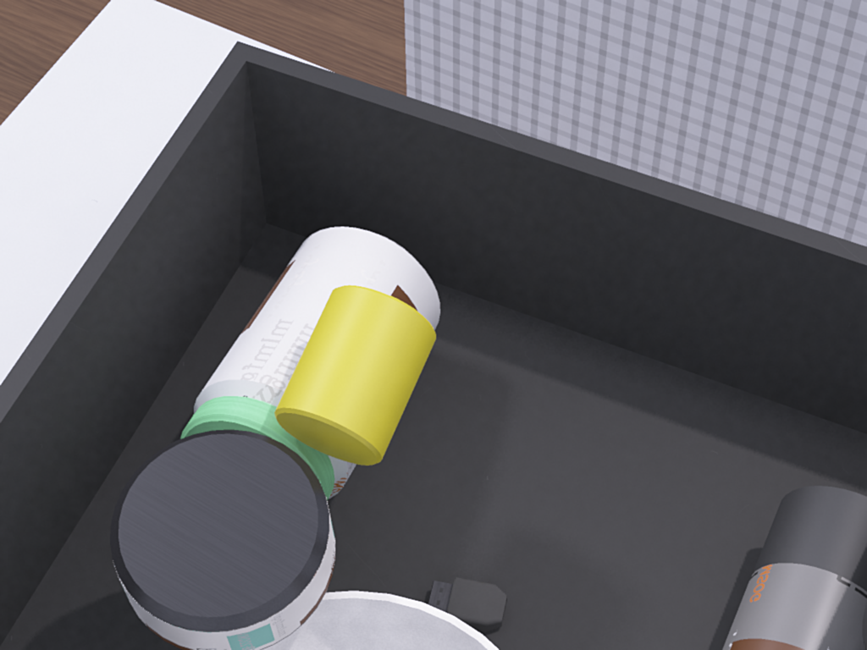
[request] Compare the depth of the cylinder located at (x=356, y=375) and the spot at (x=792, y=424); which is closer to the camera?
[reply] The cylinder located at (x=356, y=375) is closer.
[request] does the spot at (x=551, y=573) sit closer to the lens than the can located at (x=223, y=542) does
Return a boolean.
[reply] False
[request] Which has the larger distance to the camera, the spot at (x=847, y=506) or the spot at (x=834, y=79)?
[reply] It's the spot at (x=834, y=79).
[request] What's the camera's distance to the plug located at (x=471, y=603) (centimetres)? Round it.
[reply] 83 cm.
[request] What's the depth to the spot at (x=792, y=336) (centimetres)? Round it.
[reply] 86 cm.
